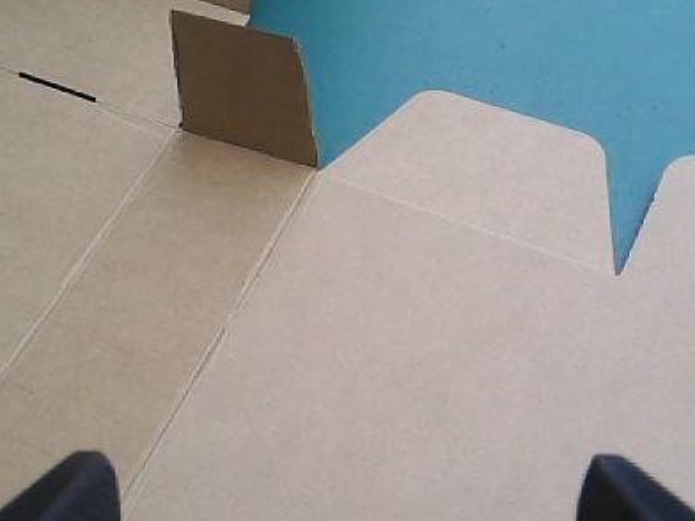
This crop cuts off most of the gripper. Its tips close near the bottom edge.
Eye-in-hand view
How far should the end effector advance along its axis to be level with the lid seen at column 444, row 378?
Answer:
Around 308 mm to go.
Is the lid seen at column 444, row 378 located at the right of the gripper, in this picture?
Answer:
Yes.
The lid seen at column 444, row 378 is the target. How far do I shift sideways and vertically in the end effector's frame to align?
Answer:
It's 55 mm right and 134 mm down in the gripper's frame.
